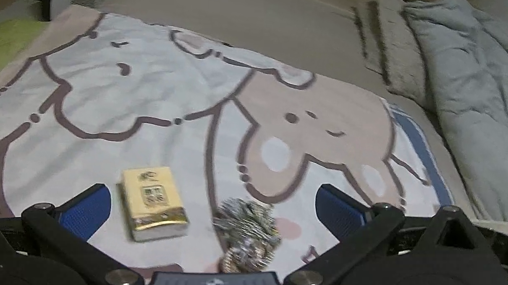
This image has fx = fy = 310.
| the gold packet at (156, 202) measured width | 5.7 centimetres. |
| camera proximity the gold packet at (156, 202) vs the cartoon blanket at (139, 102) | The gold packet. |
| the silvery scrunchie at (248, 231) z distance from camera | 28.0 centimetres. |
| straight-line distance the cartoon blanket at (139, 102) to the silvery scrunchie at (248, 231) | 24.2 centimetres. |
